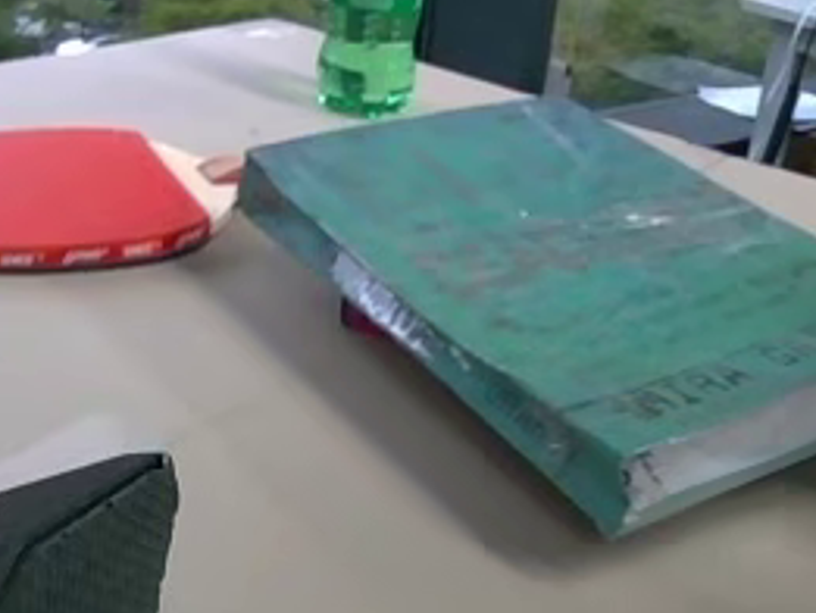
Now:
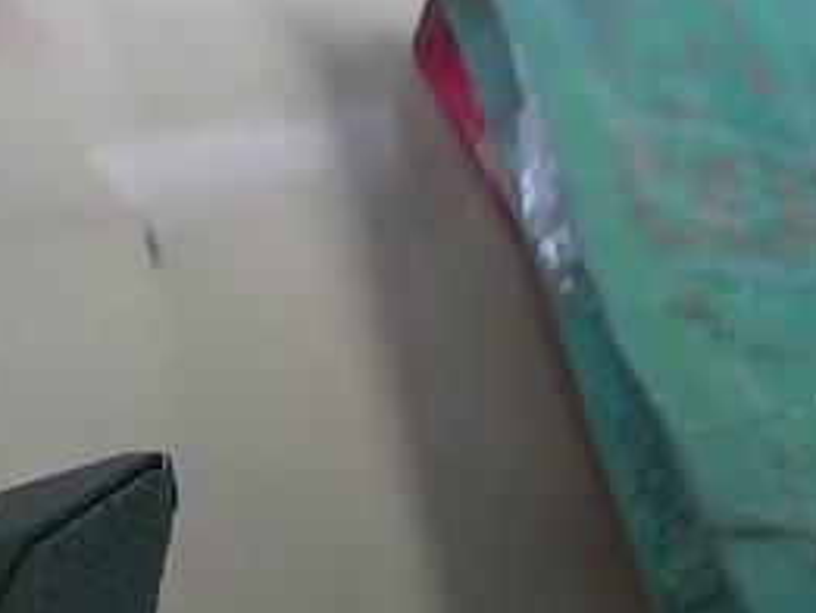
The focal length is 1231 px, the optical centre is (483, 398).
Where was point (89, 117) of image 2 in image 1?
out of view
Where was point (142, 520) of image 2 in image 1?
on the gripper
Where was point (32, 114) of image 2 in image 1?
out of view
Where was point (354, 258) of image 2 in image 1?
out of view
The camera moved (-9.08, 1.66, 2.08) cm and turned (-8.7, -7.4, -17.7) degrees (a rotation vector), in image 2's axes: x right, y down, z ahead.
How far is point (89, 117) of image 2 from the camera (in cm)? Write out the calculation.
Match in image 1: out of view, so can't triangulate
Depth ≈ 27.9 cm
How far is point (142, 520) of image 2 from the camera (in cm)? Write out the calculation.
Match in image 1: it moves with the camera, so can't triangulate
Depth ≈ 9.6 cm
